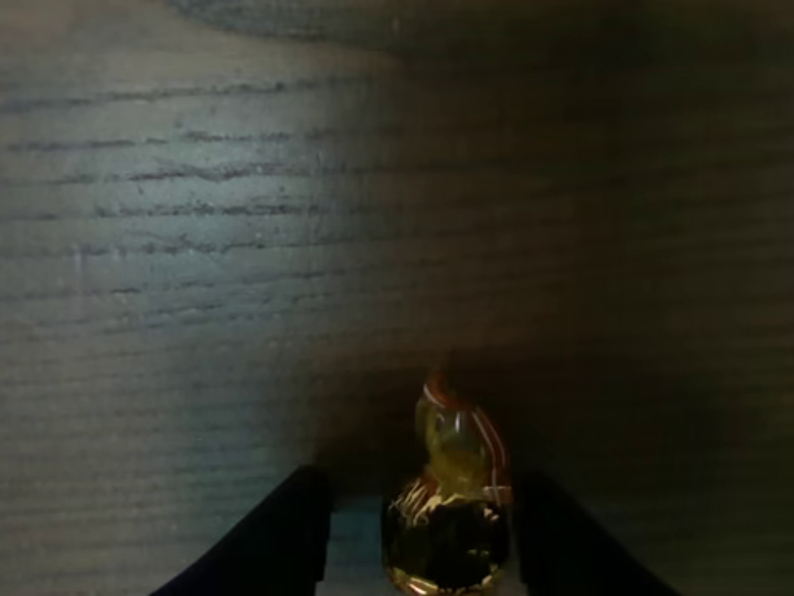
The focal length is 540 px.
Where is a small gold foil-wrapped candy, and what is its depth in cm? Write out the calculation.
Pixel: (444, 523)
Edges: (407, 483), (509, 487)
Apparent span = sqrt((509 - 407)**2 + (487 - 483)**2) = 102 px
Physical span ~ 1.5 cm
Distance = focal length * physical span / apparent span = 540 * 1.5 / 102 = 7.9 cm
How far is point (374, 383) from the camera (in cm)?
9.2
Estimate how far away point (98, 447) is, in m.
0.09
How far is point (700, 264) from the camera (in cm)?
9.0
